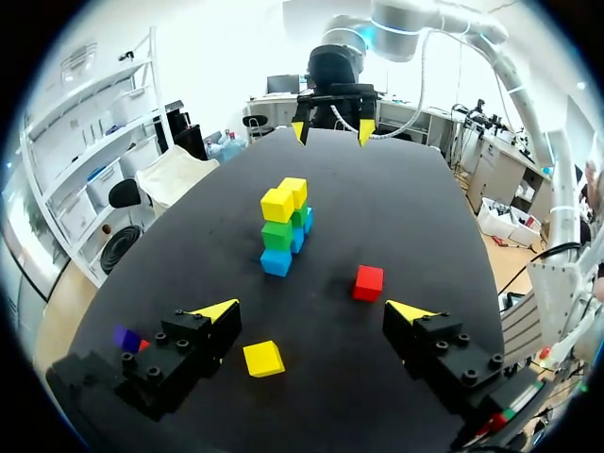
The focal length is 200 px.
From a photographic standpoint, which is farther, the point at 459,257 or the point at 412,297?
the point at 459,257

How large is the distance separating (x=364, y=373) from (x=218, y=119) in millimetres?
2808

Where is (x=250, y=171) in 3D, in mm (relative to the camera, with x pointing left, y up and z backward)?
(159, 156, -486)

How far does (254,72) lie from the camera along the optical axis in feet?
7.50

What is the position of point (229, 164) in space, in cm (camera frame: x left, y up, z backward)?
(24.0, 19.5, -52.8)

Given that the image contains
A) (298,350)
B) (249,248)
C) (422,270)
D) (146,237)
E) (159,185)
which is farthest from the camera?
(159,185)

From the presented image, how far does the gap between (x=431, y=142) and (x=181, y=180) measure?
9.963 ft

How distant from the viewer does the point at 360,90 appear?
0.809 ft

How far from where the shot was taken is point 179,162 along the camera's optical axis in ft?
4.01

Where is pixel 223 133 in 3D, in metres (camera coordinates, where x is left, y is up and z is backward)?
(1.177, 1.302, -2.240)

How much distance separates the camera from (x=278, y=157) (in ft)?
1.78

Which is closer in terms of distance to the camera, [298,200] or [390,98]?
[298,200]

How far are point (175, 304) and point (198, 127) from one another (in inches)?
72.83

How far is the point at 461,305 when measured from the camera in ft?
0.67

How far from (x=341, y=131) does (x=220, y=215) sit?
1.958 ft

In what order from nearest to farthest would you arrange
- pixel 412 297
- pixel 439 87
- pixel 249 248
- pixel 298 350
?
1. pixel 298 350
2. pixel 412 297
3. pixel 249 248
4. pixel 439 87

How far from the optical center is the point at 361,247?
0.29 metres

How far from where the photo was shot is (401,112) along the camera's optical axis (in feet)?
7.28

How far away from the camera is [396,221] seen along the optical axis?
0.33 m

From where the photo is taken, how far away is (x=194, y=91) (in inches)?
62.59

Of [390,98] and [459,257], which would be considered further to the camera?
[390,98]

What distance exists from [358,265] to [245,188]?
0.30 metres

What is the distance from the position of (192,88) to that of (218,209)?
2322mm
